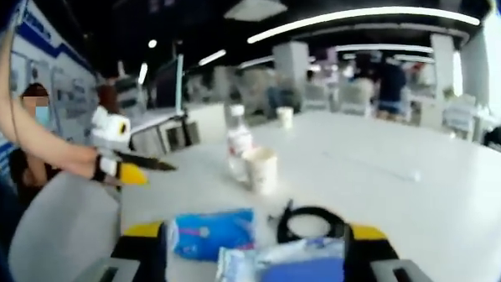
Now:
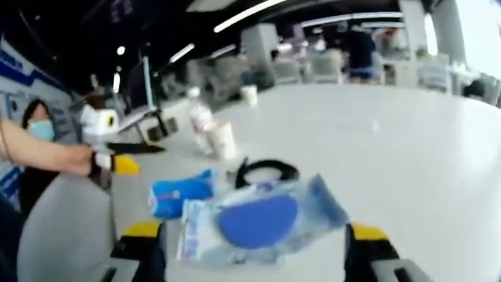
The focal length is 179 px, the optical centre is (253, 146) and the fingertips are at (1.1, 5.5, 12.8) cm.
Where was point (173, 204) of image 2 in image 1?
[200, 243]
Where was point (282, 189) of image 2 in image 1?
[335, 248]
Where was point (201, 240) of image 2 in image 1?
out of view
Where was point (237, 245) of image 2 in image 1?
out of view
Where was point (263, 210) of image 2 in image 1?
[313, 270]
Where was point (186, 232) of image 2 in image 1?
out of view
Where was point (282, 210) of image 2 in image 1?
[334, 272]
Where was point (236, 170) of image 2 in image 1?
[279, 216]
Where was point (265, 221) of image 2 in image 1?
out of view
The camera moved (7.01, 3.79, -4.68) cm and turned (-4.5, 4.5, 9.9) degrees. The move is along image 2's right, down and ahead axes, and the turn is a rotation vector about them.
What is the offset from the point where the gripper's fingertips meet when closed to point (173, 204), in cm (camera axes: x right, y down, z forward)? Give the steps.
Same point in image 1: (200, 243)
Lens distortion: too large to triangulate
Estimated depth ≈ 29.0 cm
Right of the camera ≈ -14.5 cm
Down from the camera ≈ 10.6 cm
Offset = (right, down, depth) − fingertips = (-14.5, 10.6, 29.0) − (1.1, 5.5, 12.8) = (-15.6, 5.1, 16.2) cm
Would the fingertips close on that exact spot? no
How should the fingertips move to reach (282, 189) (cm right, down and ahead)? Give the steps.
Same point in image 1: (335, 248)
Lens distortion: too large to triangulate
Estimated depth ≈ 25.8 cm
Right of the camera ≈ 4.4 cm
Down from the camera ≈ 6.4 cm
Offset = (right, down, depth) − fingertips = (4.4, 6.4, 25.8) − (1.1, 5.5, 12.8) = (3.3, 0.9, 13.0) cm
Would the fingertips close on that exact spot? no
